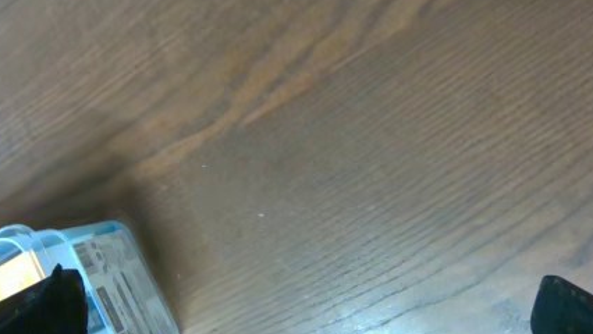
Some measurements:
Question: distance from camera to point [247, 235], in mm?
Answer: roughly 327 mm

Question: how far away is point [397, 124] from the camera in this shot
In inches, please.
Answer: roughly 11.5 in

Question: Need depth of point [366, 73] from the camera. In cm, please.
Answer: roughly 29.5 cm

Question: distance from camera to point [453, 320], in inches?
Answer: roughly 11.4 in

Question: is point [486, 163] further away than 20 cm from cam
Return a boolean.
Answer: true

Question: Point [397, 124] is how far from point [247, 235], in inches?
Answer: roughly 5.2 in

